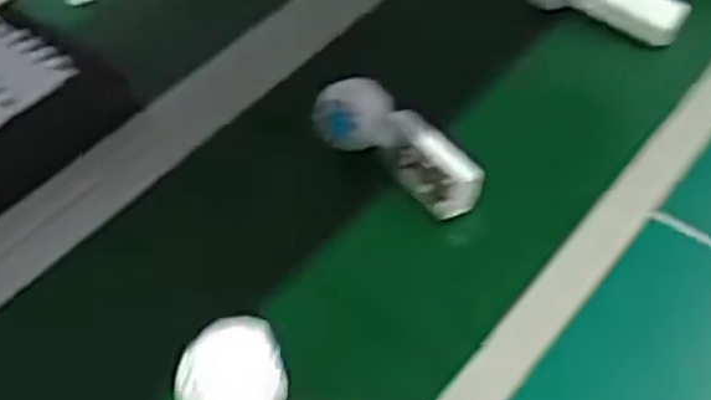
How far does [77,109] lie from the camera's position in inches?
35.13

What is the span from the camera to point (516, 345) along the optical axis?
67.1cm

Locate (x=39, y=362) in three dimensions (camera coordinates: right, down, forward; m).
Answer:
(-0.253, 0.132, 0.765)

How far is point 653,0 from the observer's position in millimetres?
859

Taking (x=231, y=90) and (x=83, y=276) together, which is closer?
(x=83, y=276)

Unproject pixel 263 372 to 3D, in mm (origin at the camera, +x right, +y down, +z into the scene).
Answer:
(-52, 101, 525)

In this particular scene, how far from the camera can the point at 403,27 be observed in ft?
3.137

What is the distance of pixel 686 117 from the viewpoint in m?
0.766

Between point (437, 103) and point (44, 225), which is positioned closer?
point (44, 225)

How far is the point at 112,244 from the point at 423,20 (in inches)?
16.09

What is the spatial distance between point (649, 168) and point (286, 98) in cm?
35.7

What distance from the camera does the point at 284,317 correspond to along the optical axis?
30.30 inches

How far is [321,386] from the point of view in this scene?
30.36 inches

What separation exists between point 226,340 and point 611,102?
51.6 centimetres

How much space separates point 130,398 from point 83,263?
0.125 metres

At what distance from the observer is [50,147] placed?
89.6cm

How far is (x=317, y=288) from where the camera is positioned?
0.776m

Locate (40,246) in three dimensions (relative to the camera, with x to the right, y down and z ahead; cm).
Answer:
(-26.3, 3.9, 79.6)

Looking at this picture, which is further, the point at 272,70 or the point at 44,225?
the point at 272,70

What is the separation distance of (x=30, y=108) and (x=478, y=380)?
1.653 feet

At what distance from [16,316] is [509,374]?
0.400m
